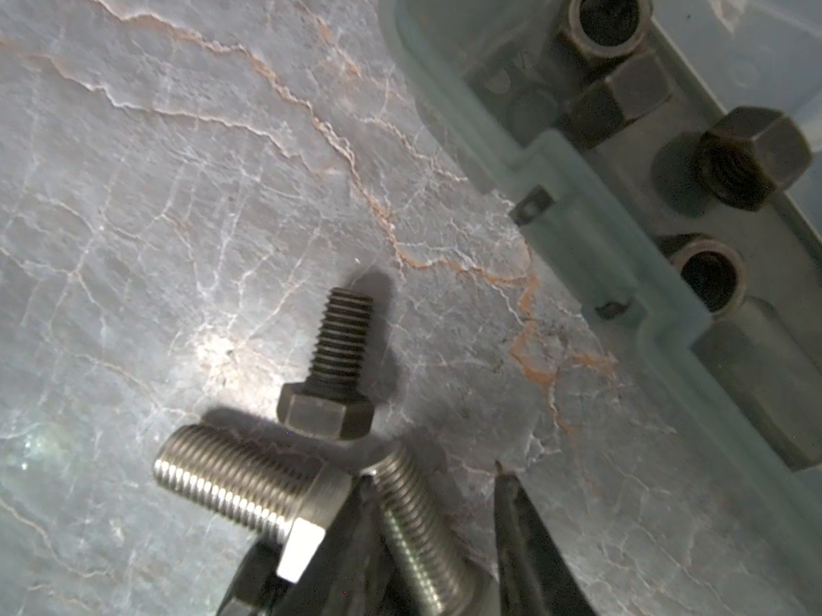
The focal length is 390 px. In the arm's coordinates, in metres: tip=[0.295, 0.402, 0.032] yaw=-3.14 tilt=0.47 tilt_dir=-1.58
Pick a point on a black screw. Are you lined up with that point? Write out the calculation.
Black screw: pixel (245, 594)
Spot straight below the gripper: (431, 479)
Gap right in the picture ≈ -0.047 m
Gap up in the picture ≈ -0.025 m
Picture right, in the arm's axes = (cos(yaw), sin(yaw)) = (cos(-3.14), sin(-3.14)) = (-1.000, -0.002)
Picture up, in the arm's axes = (-sin(yaw), cos(yaw)) = (0.002, -1.000)
Move = gap right · picture right + gap up · picture up = -0.047 · (-1.000, -0.002) + (-0.025) · (0.002, -1.000) = (0.047, 0.025) m
Target = tip + move = (0.295, 0.402) + (0.047, 0.025) = (0.342, 0.427) m
Length of the move = √(0.047² + 0.025²) = 0.053 m
Lined up (within 0.02 m)? 0.053 ≥ 0.02, so no
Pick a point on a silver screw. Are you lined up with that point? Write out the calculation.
Silver screw: pixel (422, 543)
Spot straight below the gripper: (431, 479)
Gap right in the picture ≈ -0.002 m
Gap up in the picture ≈ -0.012 m
Picture right, in the arm's axes = (cos(yaw), sin(yaw)) = (cos(-3.14), sin(-3.14)) = (-1.000, -0.002)
Picture up, in the arm's axes = (-sin(yaw), cos(yaw)) = (0.002, -1.000)
Move = gap right · picture right + gap up · picture up = -0.002 · (-1.000, -0.002) + (-0.012) · (0.002, -1.000) = (0.002, 0.012) m
Target = tip + move = (0.295, 0.402) + (0.002, 0.012) = (0.297, 0.414) m
Length of the move = √(0.002² + 0.012²) = 0.012 m
Lined up (within 0.02 m)? 0.012 < 0.02, so yes
